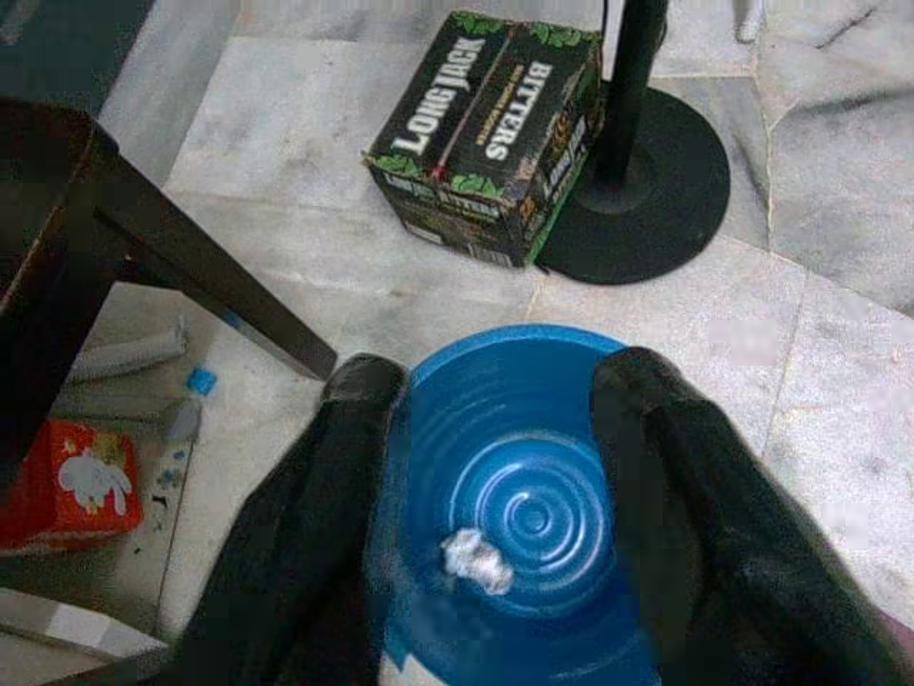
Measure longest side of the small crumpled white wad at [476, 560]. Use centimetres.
about 7.9 centimetres
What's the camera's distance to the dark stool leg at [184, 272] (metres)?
about 0.414 metres
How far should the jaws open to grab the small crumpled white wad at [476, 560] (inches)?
about 1.7 inches
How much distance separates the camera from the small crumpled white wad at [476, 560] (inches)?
about 22.6 inches
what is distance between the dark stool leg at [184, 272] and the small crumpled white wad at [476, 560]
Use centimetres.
about 38.1 centimetres
